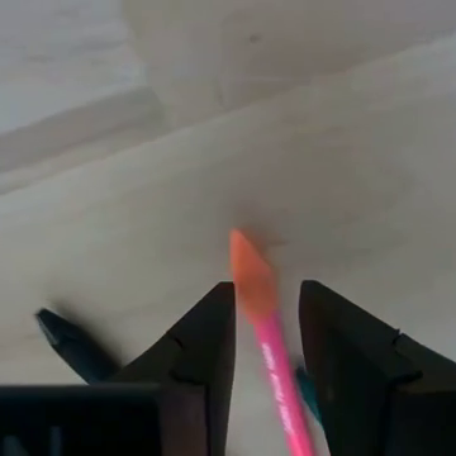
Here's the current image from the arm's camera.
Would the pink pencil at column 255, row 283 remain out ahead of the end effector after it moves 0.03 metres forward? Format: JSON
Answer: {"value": false}
